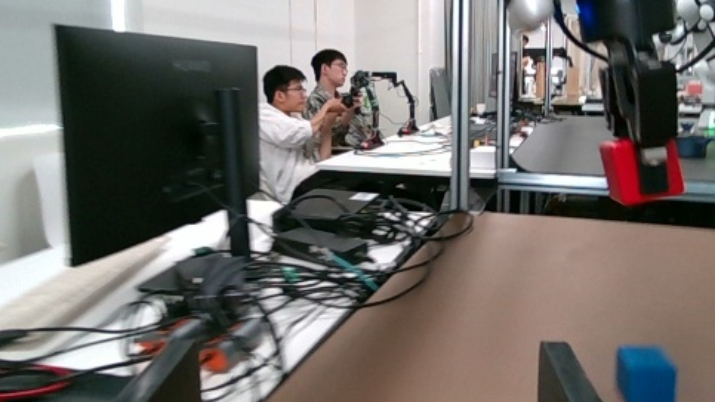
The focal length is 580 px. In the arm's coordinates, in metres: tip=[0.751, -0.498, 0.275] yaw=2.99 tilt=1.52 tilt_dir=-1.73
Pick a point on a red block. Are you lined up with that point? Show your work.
Red block: pixel (620, 169)
Where the gripper would land, going straight down: below the image
Offset right in the image ≈ 0.183 m
Offset up in the image ≈ 0.299 m
Image right, in the arm's axes = (cos(yaw), sin(yaw)) = (cos(2.99), sin(2.99)) = (-0.989, 0.151)
Image up, in the arm's axes = (-sin(yaw), cos(yaw)) = (-0.151, -0.989)
Move = offset right × image right + offset up × image up = 0.183 × (-0.989, 0.151) + 0.299 × (-0.151, -0.989) = (-0.226, -0.268) m
Goal = tip + move = (0.751, -0.498) + (-0.226, -0.268) = (0.525, -0.766) m
Distance to move = √((-0.226)² + (-0.268)²) = 0.351 m
Lined up (within 0.02 m)? 0.351 ≥ 0.02, so no
